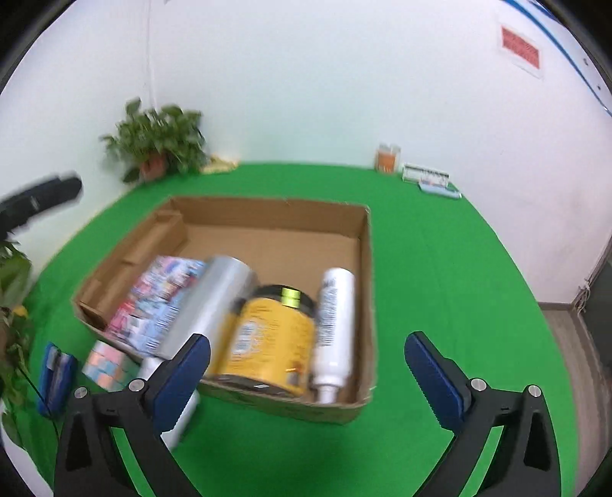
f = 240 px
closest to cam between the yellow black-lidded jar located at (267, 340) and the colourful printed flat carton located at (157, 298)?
The yellow black-lidded jar

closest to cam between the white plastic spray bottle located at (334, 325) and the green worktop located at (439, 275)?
The white plastic spray bottle

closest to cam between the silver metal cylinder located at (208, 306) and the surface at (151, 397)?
The surface at (151, 397)

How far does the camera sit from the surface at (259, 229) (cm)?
55.7 centimeters

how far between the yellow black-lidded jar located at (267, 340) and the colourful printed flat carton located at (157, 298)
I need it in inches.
9.3 inches

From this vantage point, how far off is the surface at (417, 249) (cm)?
50.7 centimeters

